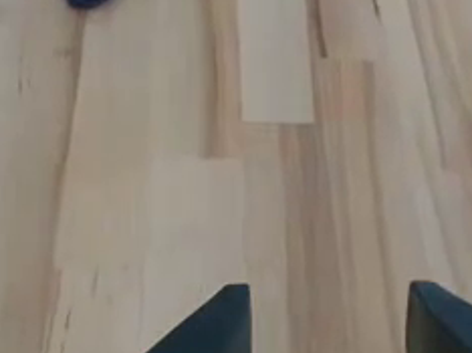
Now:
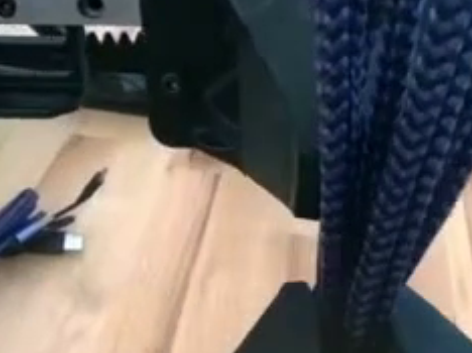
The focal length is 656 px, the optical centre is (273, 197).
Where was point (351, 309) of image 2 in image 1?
on the gripper
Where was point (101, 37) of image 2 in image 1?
moved
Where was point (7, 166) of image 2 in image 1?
out of view
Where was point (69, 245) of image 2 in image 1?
out of view
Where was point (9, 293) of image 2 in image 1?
out of view
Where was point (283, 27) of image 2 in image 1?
out of view
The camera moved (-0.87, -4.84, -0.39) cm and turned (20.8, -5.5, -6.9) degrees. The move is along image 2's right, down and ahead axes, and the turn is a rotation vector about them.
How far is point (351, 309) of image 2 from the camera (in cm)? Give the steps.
In image 1: it moves with the camera, so can't triangulate
Depth by eye: about 9.2 cm
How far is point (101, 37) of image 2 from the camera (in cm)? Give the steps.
In image 1: it moved, so can't triangulate
Depth by eye: about 16.5 cm
